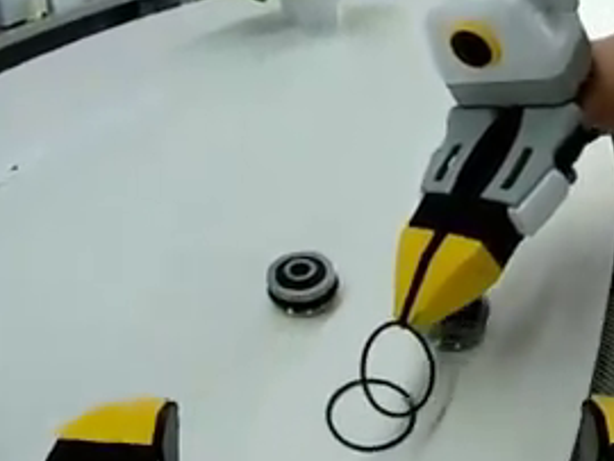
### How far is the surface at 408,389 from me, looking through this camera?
About 24.0 cm

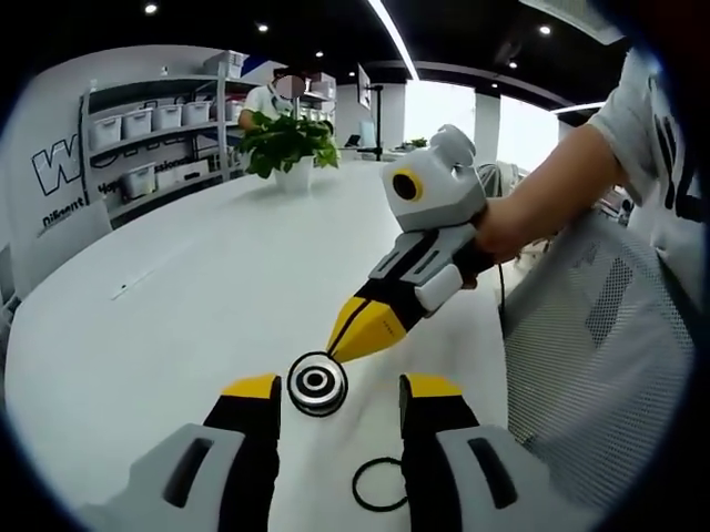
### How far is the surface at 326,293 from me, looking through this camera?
About 30.5 cm

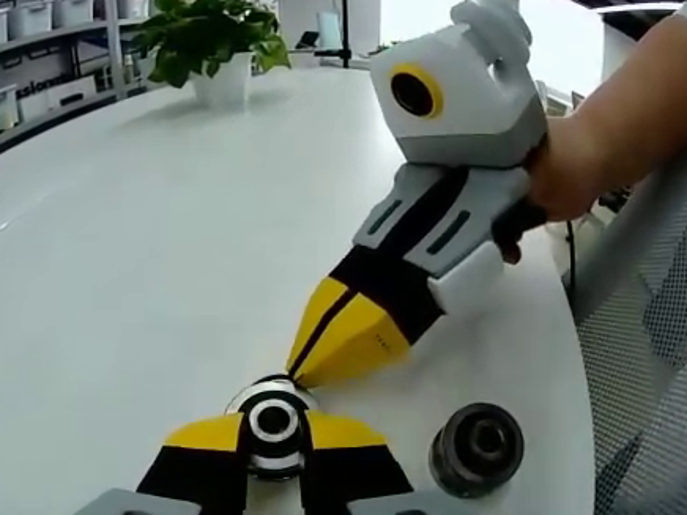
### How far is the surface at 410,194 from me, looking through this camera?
About 17.2 cm

